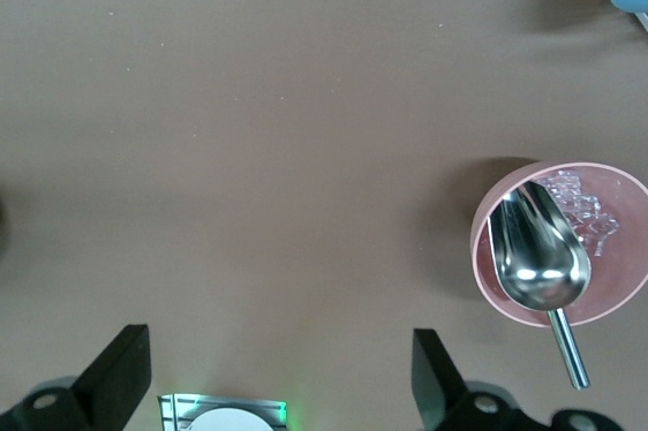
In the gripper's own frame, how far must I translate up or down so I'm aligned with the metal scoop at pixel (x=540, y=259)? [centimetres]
7.3 centimetres down

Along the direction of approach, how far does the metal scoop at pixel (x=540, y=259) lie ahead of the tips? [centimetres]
32.7 centimetres

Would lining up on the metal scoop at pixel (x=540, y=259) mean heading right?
yes

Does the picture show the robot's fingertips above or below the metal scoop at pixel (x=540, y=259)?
below

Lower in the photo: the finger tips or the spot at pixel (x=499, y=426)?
the spot at pixel (x=499, y=426)

